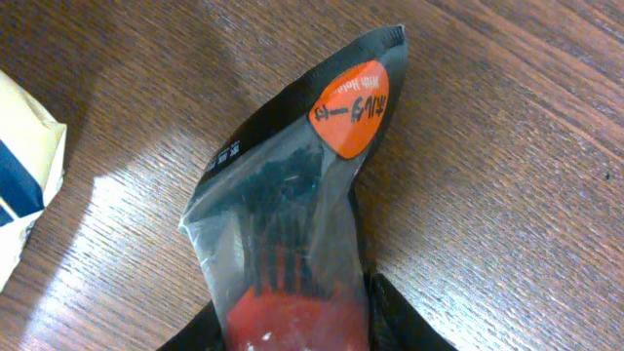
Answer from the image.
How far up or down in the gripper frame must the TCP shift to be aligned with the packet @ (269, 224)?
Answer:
Up 2.6 cm
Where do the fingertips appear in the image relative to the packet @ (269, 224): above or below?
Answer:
Below
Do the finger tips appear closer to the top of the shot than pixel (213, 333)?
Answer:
Yes
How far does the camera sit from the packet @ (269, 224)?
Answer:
Approx. 8.0 cm
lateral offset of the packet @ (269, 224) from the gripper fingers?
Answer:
Left 1.0 cm
